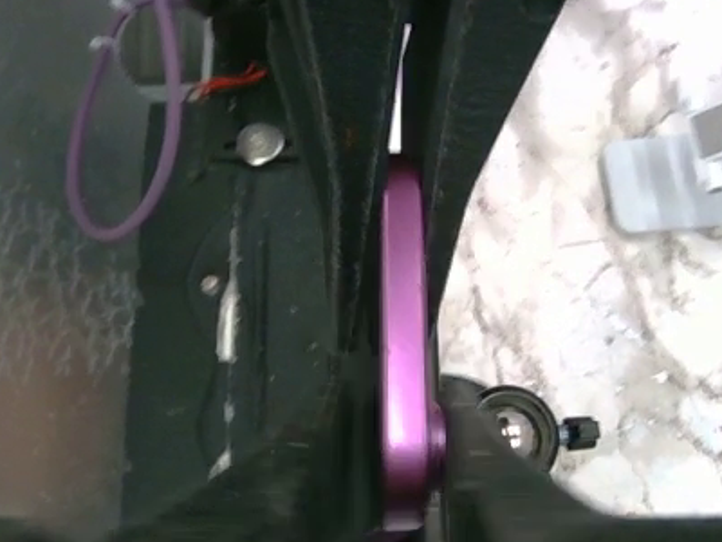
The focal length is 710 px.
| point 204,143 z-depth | 0.49 m |
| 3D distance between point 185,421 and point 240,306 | 0.08 m |
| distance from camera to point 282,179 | 0.48 m |
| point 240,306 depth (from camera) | 0.45 m |
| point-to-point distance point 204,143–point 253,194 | 0.05 m |
